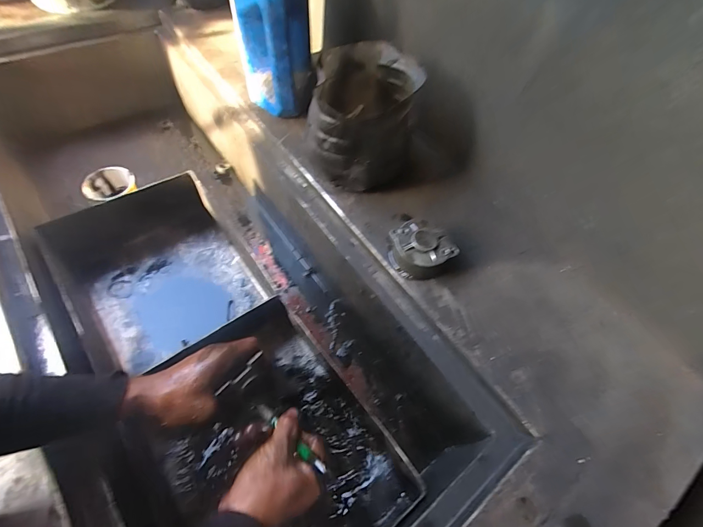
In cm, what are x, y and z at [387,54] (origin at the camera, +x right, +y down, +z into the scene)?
(5.6, -32.3, 54.2)

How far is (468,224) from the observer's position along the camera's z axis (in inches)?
22.12

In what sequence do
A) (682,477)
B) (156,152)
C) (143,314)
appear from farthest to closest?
1. (156,152)
2. (143,314)
3. (682,477)

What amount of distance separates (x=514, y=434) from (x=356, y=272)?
29.8 cm

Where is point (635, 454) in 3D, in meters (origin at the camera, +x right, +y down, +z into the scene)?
(0.332, 0.224, 0.411)

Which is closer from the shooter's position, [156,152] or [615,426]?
[615,426]

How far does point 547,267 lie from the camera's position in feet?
1.715

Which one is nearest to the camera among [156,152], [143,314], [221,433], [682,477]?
[682,477]

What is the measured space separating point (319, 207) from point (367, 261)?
0.437 feet

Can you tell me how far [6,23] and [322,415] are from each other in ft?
3.347

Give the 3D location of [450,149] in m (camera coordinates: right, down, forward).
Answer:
(0.161, -0.186, 0.572)

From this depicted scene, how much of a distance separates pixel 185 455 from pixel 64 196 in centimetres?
58.6

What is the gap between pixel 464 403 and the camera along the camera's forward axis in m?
0.460

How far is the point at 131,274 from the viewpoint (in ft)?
2.234

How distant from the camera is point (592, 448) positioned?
1.348ft

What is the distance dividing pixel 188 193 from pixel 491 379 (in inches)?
24.67

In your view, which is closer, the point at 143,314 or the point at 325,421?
the point at 325,421

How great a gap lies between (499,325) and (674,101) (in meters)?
0.305

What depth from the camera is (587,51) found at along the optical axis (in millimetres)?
398

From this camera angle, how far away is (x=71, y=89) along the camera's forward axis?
0.795m

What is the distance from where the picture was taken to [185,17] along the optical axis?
83.9cm

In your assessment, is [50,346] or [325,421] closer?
[50,346]

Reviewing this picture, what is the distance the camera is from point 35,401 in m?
0.333
